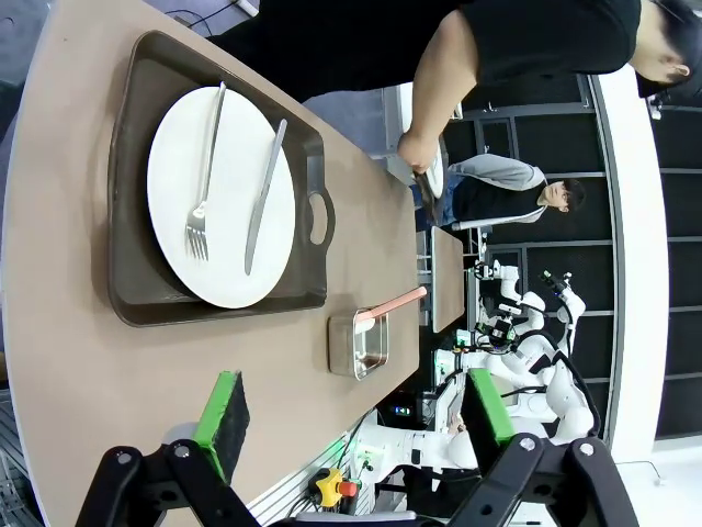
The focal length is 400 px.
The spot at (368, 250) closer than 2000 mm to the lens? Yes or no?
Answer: Yes.
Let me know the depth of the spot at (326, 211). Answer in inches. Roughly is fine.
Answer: About 28 in from the camera.
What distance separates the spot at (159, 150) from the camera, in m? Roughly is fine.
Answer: The spot at (159, 150) sits about 0.34 m away.
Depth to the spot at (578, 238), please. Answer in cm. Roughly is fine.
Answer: Its depth is about 376 cm.
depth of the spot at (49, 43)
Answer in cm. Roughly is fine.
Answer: Somewhere near 23 cm.
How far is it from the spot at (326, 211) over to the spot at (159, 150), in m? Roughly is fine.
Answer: 0.40 m or so.
